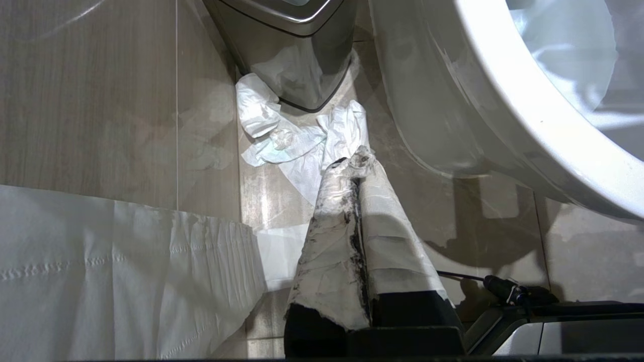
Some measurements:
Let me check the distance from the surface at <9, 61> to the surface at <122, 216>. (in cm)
Approximately 16 centimetres.
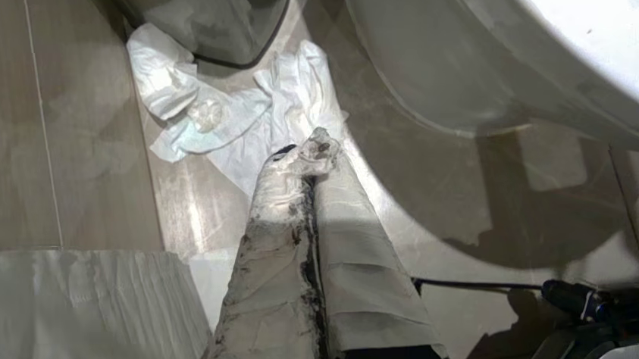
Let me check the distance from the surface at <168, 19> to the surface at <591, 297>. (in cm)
Approximately 57 centimetres.
